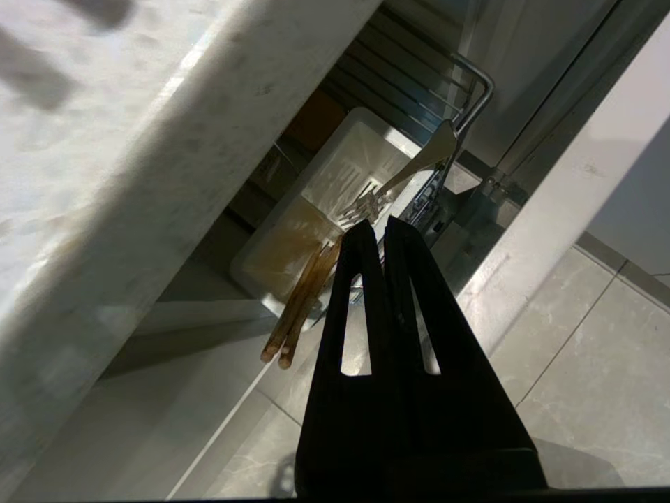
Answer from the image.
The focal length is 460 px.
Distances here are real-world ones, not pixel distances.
d(pixel x=132, y=206, pixel x=589, y=334) ... 89.7 centimeters.
viewer distance to pixel x=668, y=400 ... 79.4 centimeters.
pixel x=135, y=70 vs pixel x=226, y=154 farther ... Pixel x=226, y=154.
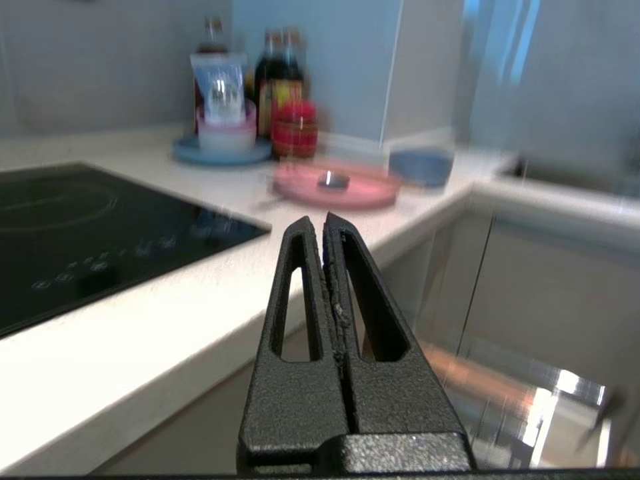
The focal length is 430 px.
d(the plate seen at x=338, y=189, pixel x=457, y=54) ... 66.8 centimeters.
viewer distance to the plate seen at x=338, y=189 ... 67.1 centimeters.
pixel x=107, y=303 vs pixel x=20, y=358 farther ... Pixel x=107, y=303.
